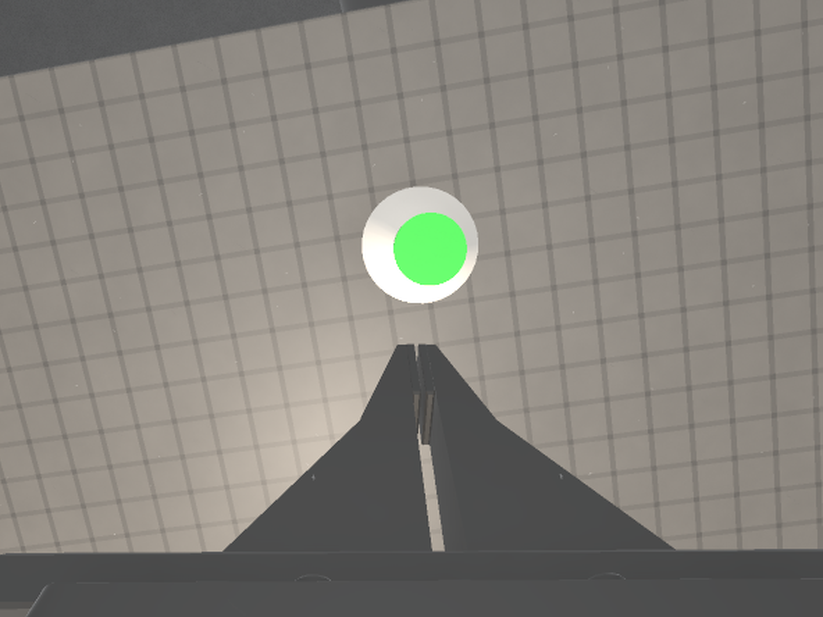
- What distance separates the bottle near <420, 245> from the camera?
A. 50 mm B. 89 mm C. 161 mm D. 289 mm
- C. 161 mm
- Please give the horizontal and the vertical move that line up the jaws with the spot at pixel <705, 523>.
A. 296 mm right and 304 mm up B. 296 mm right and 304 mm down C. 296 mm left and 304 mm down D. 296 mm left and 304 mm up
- B. 296 mm right and 304 mm down
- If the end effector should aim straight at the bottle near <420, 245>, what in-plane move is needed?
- 9 mm right and 2 mm up
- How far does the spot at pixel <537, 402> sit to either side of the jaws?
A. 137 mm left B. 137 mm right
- B. 137 mm right
